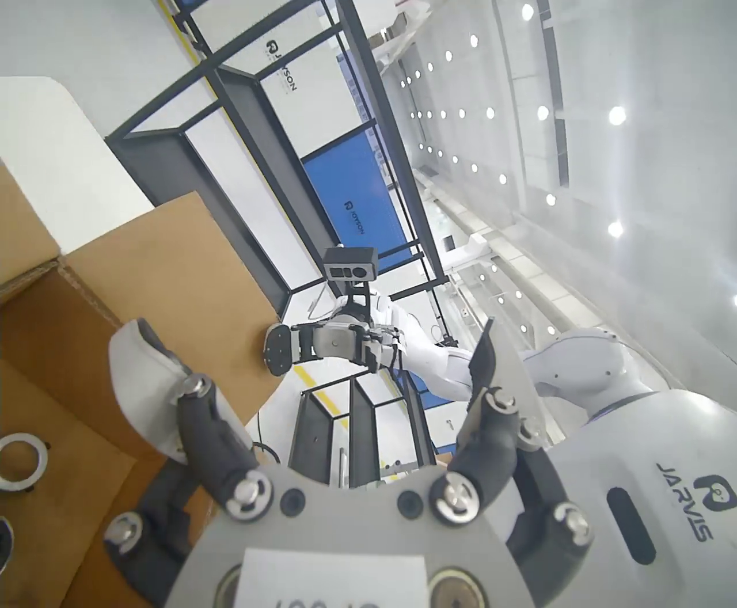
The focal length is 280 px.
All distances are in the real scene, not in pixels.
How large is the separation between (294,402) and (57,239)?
162.0 centimetres

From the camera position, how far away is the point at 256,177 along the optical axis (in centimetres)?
267.0

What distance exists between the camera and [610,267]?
434.5 cm

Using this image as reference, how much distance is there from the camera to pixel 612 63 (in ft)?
9.49

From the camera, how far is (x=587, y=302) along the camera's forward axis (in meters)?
4.77

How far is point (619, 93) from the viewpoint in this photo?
3004 millimetres

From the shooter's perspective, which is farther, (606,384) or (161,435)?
(606,384)

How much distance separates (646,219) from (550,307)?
77.44 inches

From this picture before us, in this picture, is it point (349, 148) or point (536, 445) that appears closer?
point (536, 445)

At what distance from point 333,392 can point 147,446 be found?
1.96 metres

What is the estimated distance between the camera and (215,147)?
2190 mm

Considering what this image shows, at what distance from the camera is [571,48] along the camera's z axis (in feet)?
10.52

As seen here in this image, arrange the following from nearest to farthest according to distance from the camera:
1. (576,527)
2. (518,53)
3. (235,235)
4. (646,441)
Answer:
1. (576,527)
2. (646,441)
3. (235,235)
4. (518,53)

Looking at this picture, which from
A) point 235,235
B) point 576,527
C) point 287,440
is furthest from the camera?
point 287,440

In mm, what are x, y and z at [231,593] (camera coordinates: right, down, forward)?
(-23, 55, 49)

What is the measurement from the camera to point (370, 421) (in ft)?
5.69

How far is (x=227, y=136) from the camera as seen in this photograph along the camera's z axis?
2395 mm

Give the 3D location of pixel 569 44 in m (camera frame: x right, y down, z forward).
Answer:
(2.831, -3.439, 3.194)

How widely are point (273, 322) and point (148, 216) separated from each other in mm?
165

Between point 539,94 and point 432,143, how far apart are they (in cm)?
224.0

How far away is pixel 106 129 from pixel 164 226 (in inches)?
61.68

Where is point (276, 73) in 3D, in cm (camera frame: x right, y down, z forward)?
(-63.6, -198.5, 222.7)
